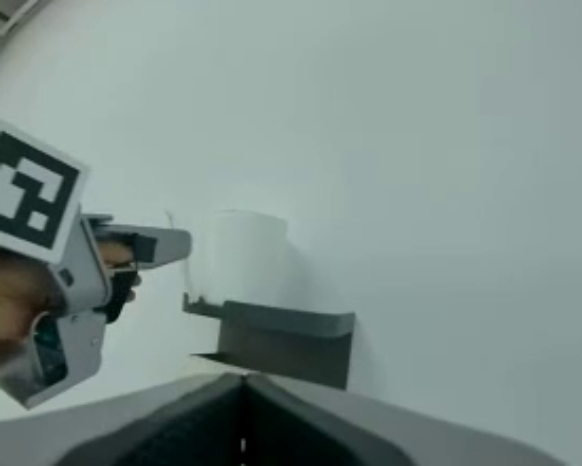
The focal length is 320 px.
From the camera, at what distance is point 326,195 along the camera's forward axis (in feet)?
1.332

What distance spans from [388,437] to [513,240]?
0.330 meters

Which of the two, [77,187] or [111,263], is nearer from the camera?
[77,187]

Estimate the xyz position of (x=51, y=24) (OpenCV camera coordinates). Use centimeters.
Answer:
(-105.9, -94.8, 103.1)

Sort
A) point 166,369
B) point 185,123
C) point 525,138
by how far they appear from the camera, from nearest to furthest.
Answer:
point 525,138
point 166,369
point 185,123

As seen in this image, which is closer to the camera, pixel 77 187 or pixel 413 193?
pixel 77 187

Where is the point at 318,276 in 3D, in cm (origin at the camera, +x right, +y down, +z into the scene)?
(3.4, 5.3, 38.8)

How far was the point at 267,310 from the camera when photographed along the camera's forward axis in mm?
297

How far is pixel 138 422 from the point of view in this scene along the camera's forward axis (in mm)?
69

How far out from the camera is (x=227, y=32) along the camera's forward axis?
54.6 cm

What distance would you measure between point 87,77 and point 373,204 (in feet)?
2.798

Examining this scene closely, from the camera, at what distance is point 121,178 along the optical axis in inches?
22.24

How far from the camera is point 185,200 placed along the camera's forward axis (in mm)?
493

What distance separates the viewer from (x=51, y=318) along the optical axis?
153mm

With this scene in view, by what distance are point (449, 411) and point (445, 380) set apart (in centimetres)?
3.5

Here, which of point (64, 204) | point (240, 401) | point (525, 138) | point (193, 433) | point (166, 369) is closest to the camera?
point (193, 433)

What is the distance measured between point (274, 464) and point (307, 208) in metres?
0.339

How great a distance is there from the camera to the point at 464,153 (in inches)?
13.92

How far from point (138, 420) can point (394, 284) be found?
0.324 m

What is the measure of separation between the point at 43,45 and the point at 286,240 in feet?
4.746

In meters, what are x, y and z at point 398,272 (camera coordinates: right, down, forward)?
(0.121, 0.044, 0.356)

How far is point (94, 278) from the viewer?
0.526 feet

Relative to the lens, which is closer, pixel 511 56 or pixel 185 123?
pixel 511 56
